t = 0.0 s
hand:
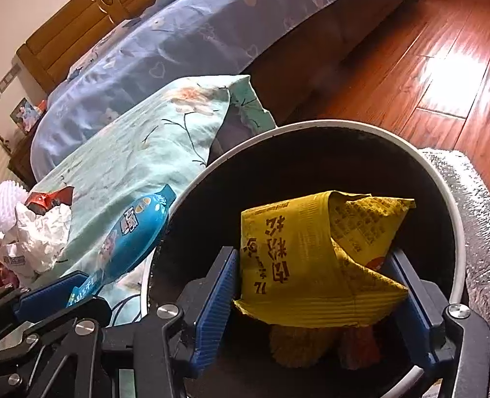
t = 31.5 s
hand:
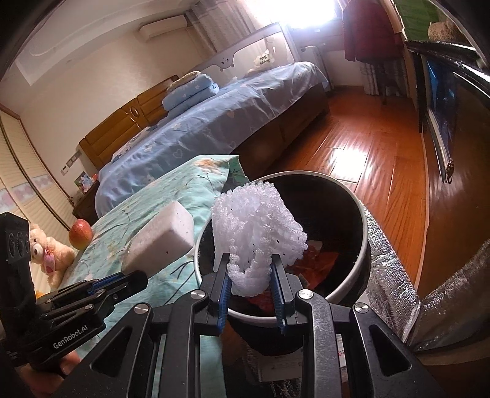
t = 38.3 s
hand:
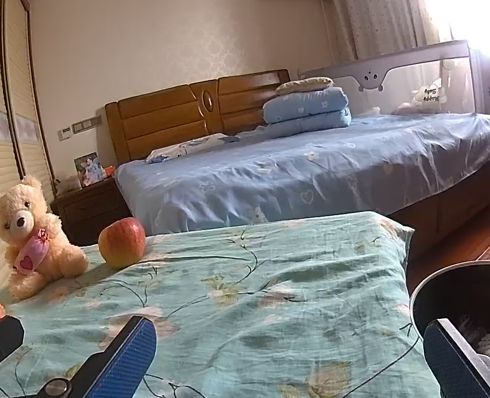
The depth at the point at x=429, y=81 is 1735 mm.
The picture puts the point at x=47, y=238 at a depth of 523 mm.
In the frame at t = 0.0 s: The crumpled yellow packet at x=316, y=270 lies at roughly 88 mm from the camera.
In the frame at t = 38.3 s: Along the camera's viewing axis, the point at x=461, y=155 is 1090 mm out.
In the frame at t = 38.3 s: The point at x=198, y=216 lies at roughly 705 mm from the camera.
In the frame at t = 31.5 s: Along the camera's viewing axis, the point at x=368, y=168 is 821 mm out.
